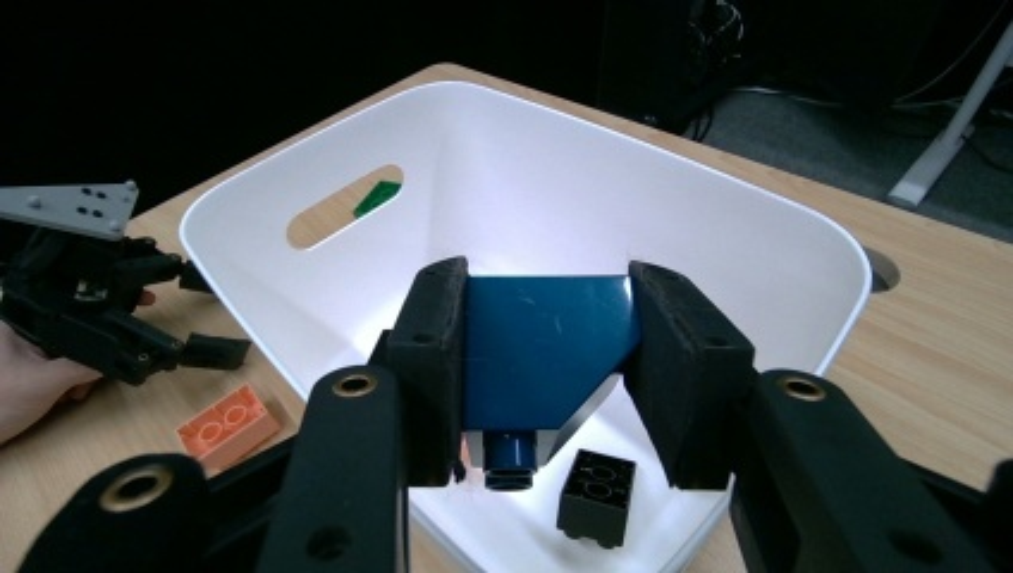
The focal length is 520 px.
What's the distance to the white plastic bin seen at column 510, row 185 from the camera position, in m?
0.331
